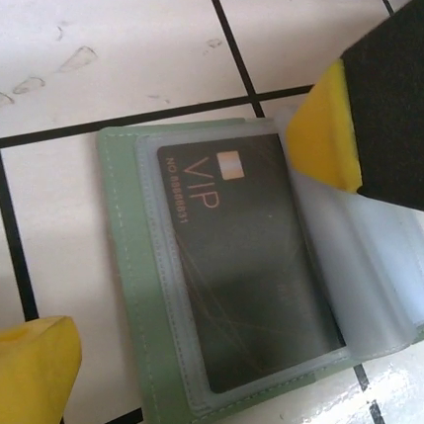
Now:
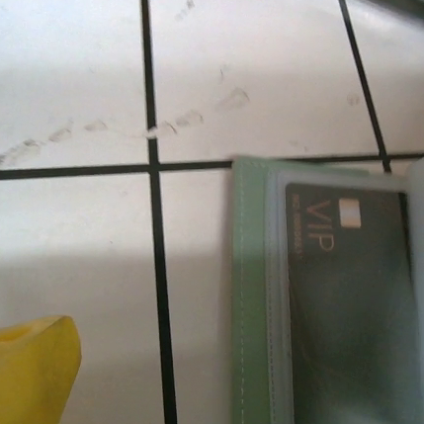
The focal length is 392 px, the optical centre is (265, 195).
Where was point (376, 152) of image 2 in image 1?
[244, 94]
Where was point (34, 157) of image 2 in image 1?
out of view
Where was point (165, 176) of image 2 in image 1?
[7, 151]
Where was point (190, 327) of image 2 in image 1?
[61, 306]
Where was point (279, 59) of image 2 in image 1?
[126, 7]
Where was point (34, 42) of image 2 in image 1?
out of view
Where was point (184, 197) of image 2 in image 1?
[34, 171]
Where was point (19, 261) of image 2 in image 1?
out of view
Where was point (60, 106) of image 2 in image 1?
out of view
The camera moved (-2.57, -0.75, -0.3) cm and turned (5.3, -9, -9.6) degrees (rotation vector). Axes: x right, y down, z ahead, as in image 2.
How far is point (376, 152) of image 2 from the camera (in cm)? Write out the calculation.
In image 1: (244, 94)
Lens distortion: small
Without the rotation = (244, 94) rotated by (-5.3, 9, 9.6) degrees = (319, 134)
Parallax in x = 319 − 376 = -57 px
Pixels from centre = 319 − 265 = 54 px
Depth = (focal length × move right − pixels from centre × move ahead) ÷ parallax = (392 × (-2.57) − 54 × (-0.3)) ÷ (-57) = (-1007.44 − (-16.2)) ÷ (-57) = -991.24 ÷ (-57) = 17.4 cm
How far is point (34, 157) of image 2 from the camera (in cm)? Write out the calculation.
In image 1: out of view, so can't triangulate
Depth by eye ≈ 14.1 cm
